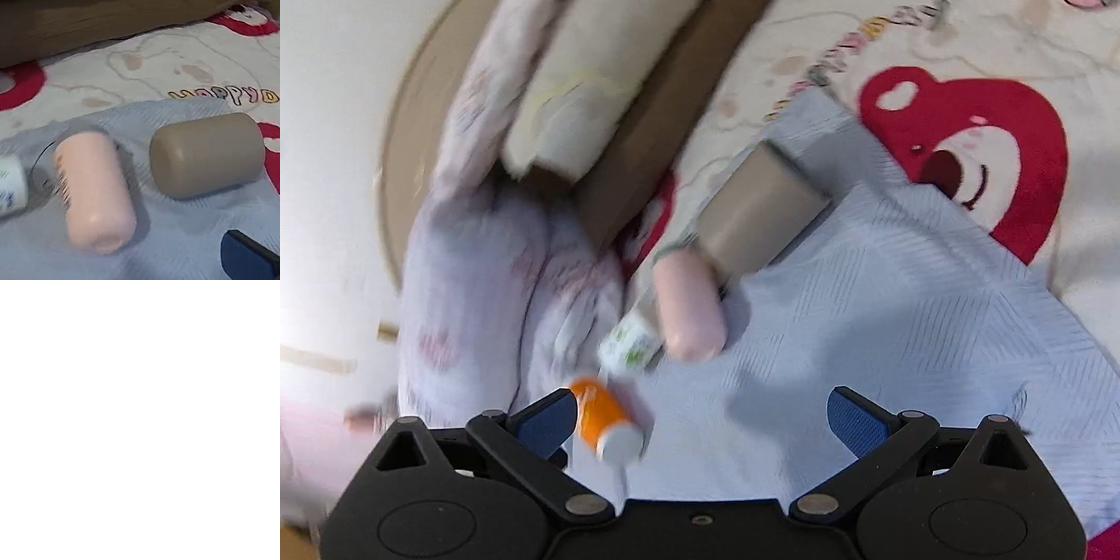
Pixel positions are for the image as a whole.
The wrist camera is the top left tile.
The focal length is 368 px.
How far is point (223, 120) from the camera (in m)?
0.349
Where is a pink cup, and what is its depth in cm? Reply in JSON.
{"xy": [96, 200], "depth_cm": 30.2}
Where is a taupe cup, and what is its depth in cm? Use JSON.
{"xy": [207, 161], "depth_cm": 33.4}
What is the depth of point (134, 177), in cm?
38.4
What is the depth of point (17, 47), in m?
0.486
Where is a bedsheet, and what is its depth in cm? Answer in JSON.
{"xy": [246, 75], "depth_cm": 57.1}
